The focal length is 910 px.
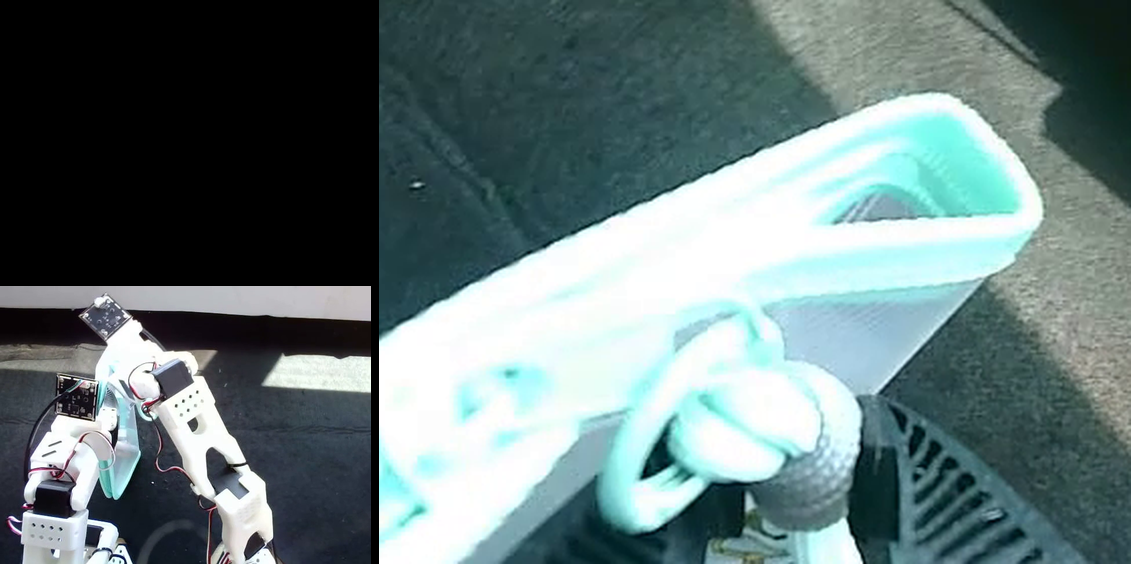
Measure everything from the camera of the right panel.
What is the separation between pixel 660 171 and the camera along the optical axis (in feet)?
1.058

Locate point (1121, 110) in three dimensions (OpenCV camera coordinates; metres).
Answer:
(0.139, -0.065, 0.332)

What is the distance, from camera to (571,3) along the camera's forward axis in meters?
0.336

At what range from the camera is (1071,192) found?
0.324 meters

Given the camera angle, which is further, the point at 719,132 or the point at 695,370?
the point at 719,132

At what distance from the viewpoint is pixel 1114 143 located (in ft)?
1.079

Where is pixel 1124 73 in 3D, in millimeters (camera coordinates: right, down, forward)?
(141, -80, 336)

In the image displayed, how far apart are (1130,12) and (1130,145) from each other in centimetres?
5.6

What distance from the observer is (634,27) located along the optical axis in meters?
0.335

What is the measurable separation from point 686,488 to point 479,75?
259 millimetres

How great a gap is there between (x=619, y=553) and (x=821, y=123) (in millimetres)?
249

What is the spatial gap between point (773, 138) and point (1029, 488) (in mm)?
151

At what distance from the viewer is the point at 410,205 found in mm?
317

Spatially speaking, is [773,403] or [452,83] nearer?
[773,403]

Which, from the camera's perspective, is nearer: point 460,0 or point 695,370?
point 695,370

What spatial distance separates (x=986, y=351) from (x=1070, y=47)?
12.4 centimetres

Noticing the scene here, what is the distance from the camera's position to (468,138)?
32.3cm

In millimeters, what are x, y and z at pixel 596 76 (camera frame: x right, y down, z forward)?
(-56, -72, 330)

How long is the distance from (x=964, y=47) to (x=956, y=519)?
270 millimetres

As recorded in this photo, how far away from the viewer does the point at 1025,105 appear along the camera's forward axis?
0.332 meters

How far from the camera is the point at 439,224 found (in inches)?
12.42
